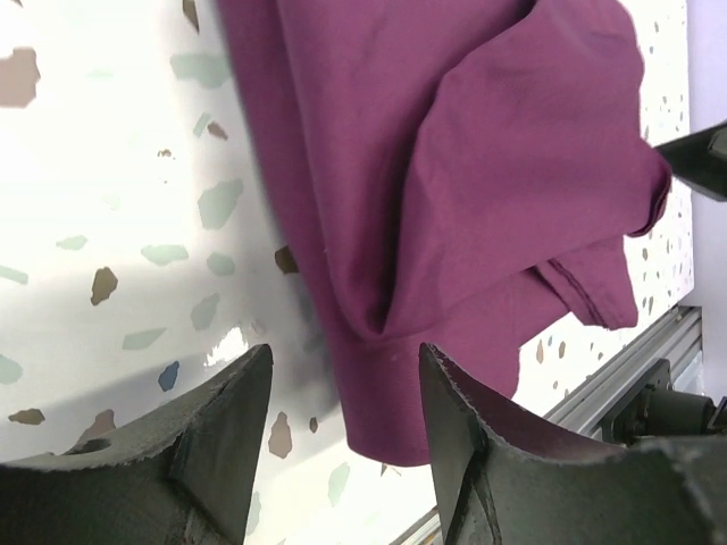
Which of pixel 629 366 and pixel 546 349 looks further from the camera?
pixel 629 366

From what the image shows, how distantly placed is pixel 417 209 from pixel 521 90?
92 mm

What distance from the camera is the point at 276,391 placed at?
0.196m

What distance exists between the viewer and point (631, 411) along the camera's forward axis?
1.550 ft

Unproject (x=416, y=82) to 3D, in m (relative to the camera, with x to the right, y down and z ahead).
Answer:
(0.017, -0.073, 0.165)

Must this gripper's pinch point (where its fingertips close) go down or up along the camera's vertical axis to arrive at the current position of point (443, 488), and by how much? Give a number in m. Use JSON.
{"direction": "down", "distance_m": 0.027}

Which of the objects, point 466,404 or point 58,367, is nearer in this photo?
point 466,404

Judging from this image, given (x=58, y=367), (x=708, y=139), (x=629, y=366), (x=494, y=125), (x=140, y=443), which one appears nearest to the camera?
(x=140, y=443)

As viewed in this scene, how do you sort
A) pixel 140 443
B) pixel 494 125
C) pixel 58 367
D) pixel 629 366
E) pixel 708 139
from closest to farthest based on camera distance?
pixel 140 443, pixel 58 367, pixel 494 125, pixel 708 139, pixel 629 366

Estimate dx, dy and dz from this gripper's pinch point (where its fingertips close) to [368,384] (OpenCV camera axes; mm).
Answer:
(7, 17, 23)

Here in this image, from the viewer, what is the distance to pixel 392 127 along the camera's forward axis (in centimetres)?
15.8

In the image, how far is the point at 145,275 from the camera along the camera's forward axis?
0.522 ft

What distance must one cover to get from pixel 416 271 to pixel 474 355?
0.065 m

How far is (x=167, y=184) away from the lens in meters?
0.164

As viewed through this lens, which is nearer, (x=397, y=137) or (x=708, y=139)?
(x=397, y=137)

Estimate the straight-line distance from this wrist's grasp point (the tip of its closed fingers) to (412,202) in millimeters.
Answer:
54

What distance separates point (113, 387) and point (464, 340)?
136 millimetres

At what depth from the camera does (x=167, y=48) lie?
0.162 m

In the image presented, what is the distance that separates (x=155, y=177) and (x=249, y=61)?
2.26 inches

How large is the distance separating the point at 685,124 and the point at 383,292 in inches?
27.37

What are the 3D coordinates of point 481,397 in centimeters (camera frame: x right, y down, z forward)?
(2.4, 2.6, 9.5)

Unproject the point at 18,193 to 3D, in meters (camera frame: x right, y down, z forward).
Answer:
(-0.108, -0.025, 0.134)

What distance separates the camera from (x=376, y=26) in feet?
0.504

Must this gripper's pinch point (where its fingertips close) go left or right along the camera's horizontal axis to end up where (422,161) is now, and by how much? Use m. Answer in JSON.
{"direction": "right", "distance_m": 0.025}

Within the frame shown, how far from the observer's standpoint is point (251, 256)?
18.7cm

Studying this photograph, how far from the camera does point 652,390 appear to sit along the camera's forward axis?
19.55 inches

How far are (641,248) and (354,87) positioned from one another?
1.617 feet
